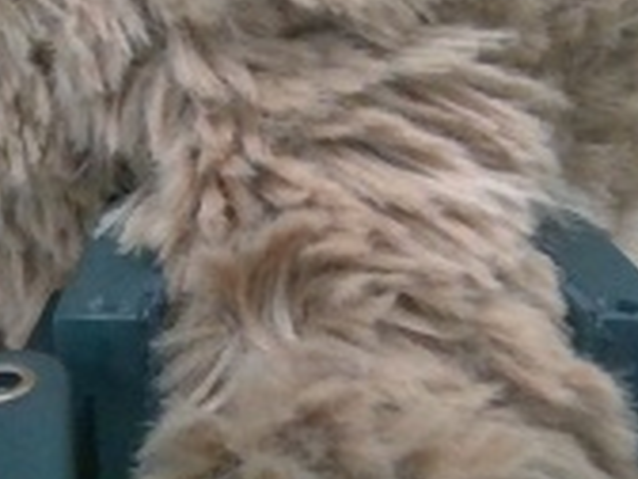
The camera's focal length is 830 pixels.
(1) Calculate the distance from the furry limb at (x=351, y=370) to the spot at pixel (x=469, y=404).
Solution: 10 mm
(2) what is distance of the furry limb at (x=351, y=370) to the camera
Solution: 71 mm
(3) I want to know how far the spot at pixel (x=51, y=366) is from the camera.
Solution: 72 mm
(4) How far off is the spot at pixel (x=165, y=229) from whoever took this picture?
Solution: 78 mm
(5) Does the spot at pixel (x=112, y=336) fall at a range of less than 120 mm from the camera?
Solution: yes
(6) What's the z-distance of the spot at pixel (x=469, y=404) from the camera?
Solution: 70 mm
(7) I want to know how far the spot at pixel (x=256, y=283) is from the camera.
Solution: 75 mm
